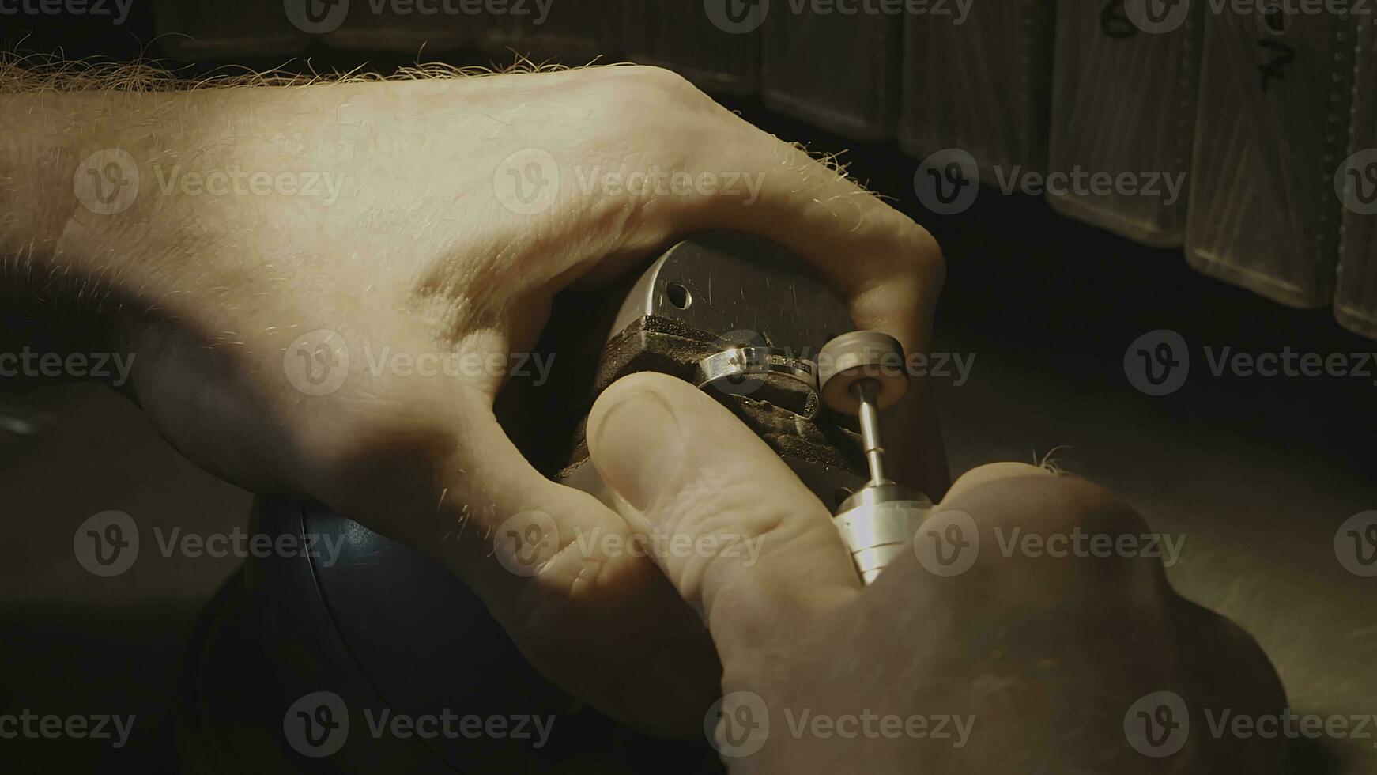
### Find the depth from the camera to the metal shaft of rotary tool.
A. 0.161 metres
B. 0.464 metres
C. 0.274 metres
B.

